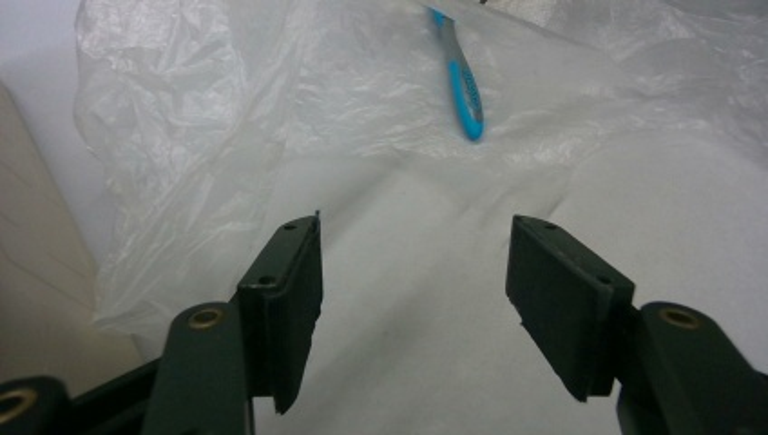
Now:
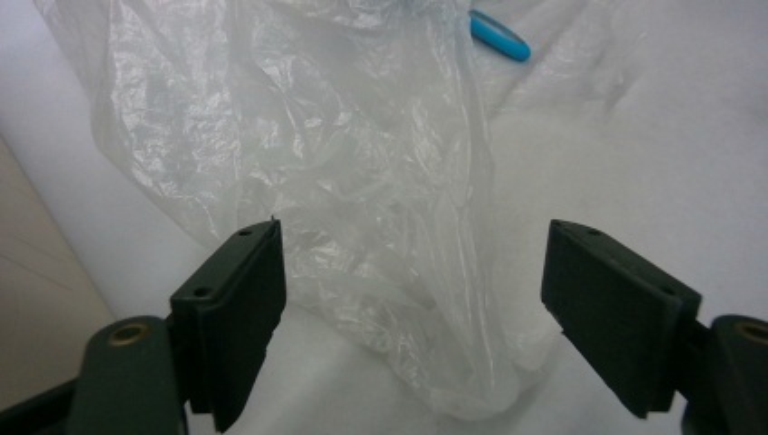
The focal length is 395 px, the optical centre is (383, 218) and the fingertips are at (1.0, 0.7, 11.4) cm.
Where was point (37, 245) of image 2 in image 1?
[64, 259]
